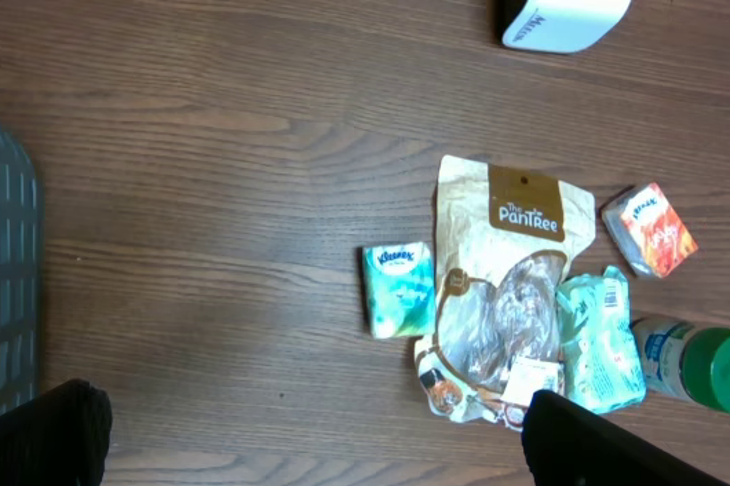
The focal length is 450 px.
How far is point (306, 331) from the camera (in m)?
0.380
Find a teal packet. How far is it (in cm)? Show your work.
Pixel: (605, 386)
Opposite edges: (585, 275), (609, 410)
Size in pixels = √((609 - 585)² + (410 - 275)²) = 137 px
Actual size ≈ 11.9 cm
Depth = focal length × actual size / size in pixels = 450 × 11.9 / 137 = 39.1 cm
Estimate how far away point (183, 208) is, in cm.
36.8
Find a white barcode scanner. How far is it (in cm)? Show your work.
Pixel: (555, 26)
Opposite edges: (507, 26), (613, 26)
Size in pixels = 613 - 507 = 106 px
Actual size ≈ 8.9 cm
Depth = focal length × actual size / size in pixels = 450 × 8.9 / 106 = 37.8 cm
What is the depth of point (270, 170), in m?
0.379
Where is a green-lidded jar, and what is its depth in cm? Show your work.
Pixel: (693, 357)
Opposite edges: (686, 398), (698, 328)
Size in pixels = √((698 - 686)² + (398 - 328)²) = 71 px
Actual size ≈ 5.8 cm
Depth = focal length × actual size / size in pixels = 450 × 5.8 / 71 = 36.8 cm
